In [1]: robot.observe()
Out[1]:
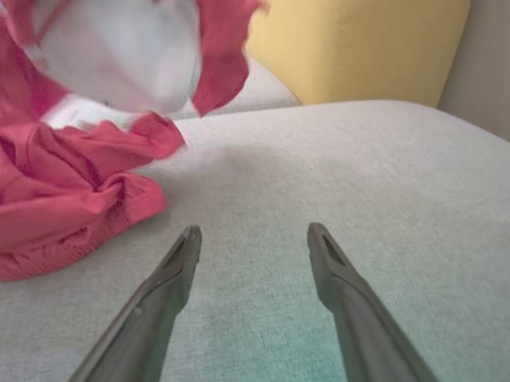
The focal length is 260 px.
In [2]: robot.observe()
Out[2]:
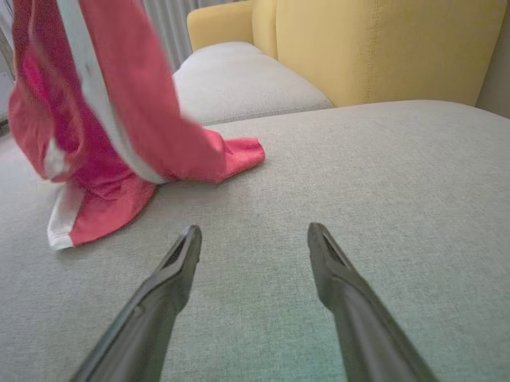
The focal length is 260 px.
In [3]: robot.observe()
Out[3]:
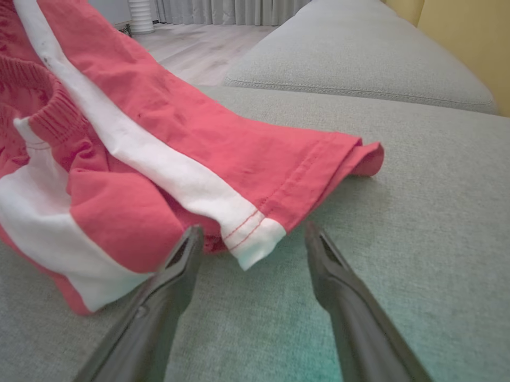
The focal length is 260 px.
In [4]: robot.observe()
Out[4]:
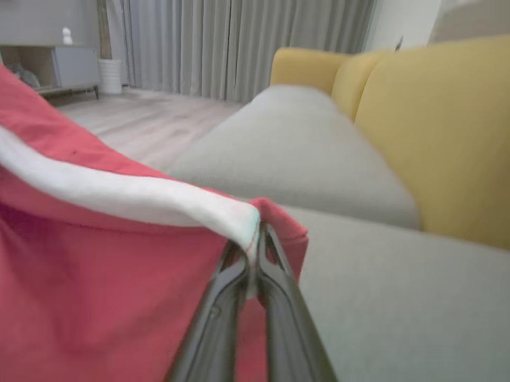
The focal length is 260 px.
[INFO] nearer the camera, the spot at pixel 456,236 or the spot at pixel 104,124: spot at pixel 456,236
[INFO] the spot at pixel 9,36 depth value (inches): 84
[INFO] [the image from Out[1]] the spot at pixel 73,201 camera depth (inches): 6
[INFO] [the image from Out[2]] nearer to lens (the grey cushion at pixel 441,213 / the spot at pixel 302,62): grey cushion at pixel 441,213
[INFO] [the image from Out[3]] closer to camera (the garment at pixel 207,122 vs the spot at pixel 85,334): spot at pixel 85,334
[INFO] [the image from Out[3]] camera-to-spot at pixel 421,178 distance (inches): 8
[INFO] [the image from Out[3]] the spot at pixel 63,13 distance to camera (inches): 7
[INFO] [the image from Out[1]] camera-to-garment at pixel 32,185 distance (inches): 6
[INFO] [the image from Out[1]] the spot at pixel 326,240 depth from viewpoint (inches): 4
